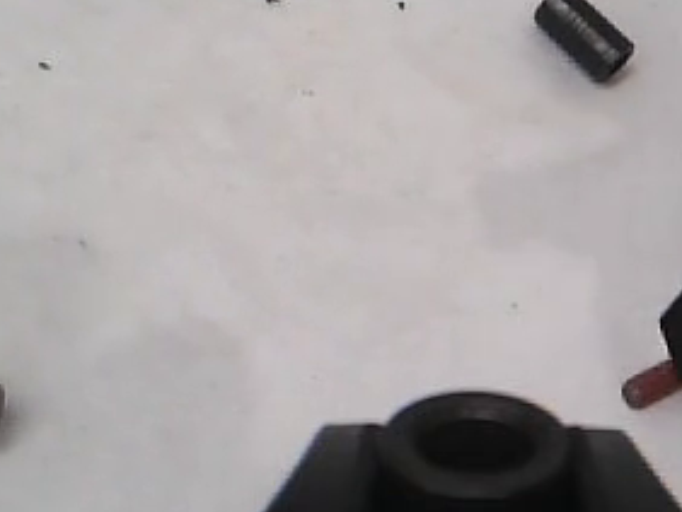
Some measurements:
In terms of distance to the camera, between the point at (192, 240) and the point at (489, 433) the larger belongs to the point at (192, 240).
Looking at the point at (455, 421) and the loose sleeve @ (586, 32), the camera sits closer to the point at (455, 421).
The point at (134, 329) has a depth from the camera of 0.322 m.
The point at (535, 348) lies at roughly 0.342 m from the camera.
From where the picture was taken, the point at (400, 160) is about 0.363 m away.
From the viewpoint of this photo, the point at (320, 114) is 0.365 m away.
